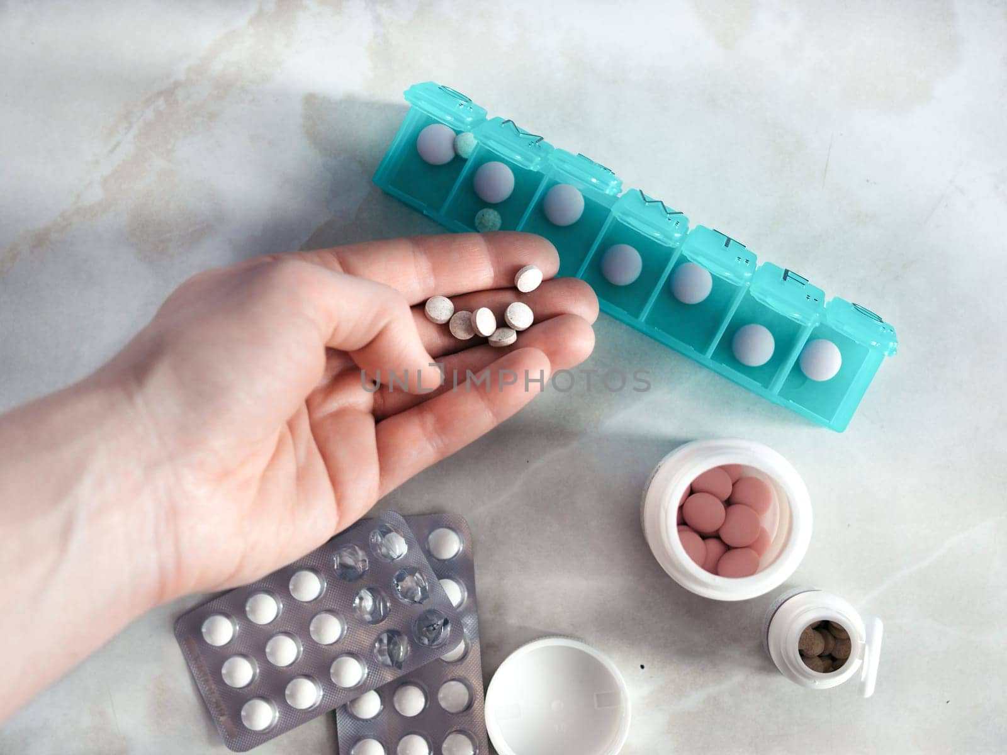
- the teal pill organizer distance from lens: 29.4 cm.
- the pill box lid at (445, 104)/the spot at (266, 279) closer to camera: The spot at (266, 279).
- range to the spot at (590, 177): 28.4 cm.
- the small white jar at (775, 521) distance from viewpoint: 29.1 cm.
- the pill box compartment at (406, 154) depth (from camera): 29.7 cm.
